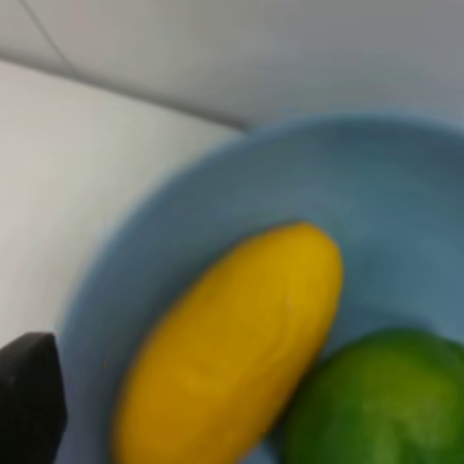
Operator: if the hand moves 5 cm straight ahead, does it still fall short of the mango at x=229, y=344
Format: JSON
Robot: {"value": true}
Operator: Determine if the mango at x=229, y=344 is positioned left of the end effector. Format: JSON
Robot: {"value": true}
